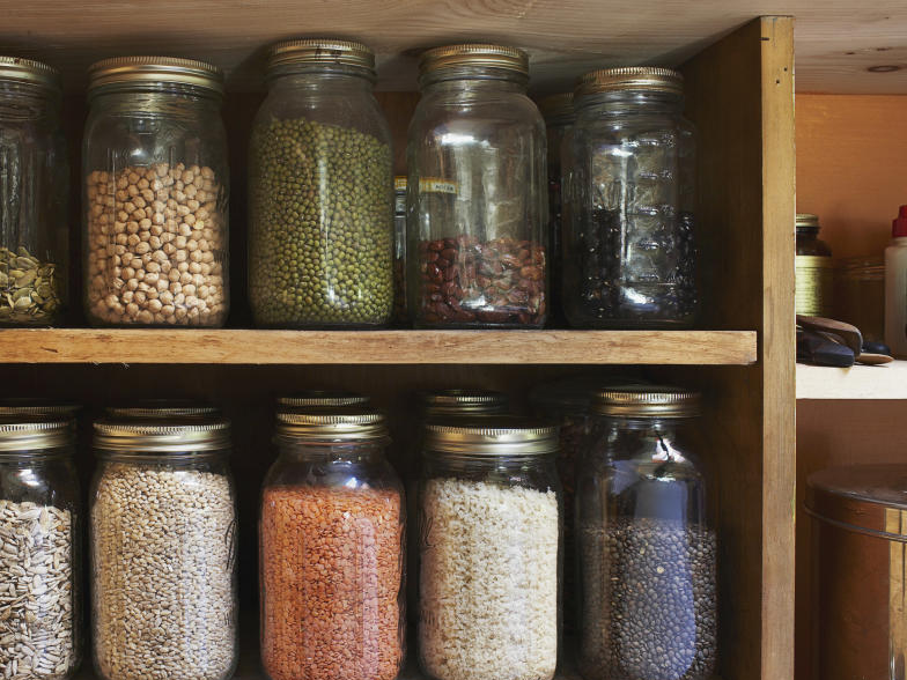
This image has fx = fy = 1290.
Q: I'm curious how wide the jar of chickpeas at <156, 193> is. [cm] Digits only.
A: 8.9
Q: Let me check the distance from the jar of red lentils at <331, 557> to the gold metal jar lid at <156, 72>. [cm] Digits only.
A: 33.1
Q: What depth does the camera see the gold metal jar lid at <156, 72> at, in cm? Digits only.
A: 83.3
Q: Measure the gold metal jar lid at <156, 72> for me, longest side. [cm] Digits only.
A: 8.7
